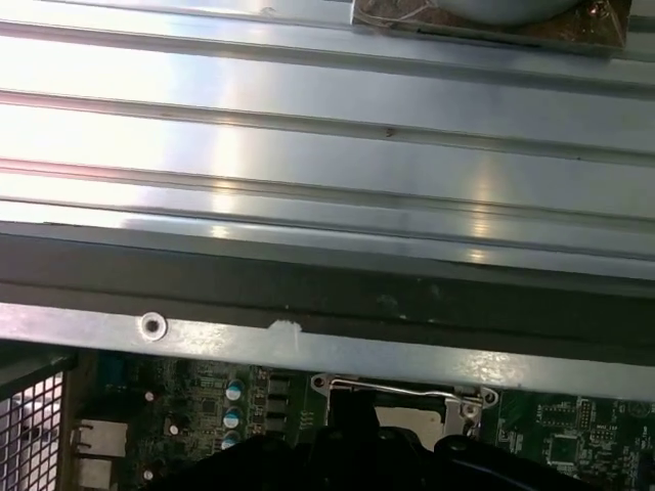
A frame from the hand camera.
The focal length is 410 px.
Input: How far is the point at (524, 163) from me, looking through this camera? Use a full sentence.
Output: The z-distance from the camera to the point at (524, 163) is 24.9 centimeters.
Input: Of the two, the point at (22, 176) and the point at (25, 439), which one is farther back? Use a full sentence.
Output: Of the point at (22, 176) and the point at (25, 439), the more distant from the viewpoint is the point at (22, 176).
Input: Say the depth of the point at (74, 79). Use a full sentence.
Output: From the viewpoint of this photo, the point at (74, 79) is 24.0 centimeters away.
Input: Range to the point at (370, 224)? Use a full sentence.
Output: The z-distance from the camera to the point at (370, 224) is 25.1 centimeters.
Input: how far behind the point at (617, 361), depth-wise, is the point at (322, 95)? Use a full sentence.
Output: From the camera, the point at (322, 95) is more distant than the point at (617, 361) by 17.4 centimeters.
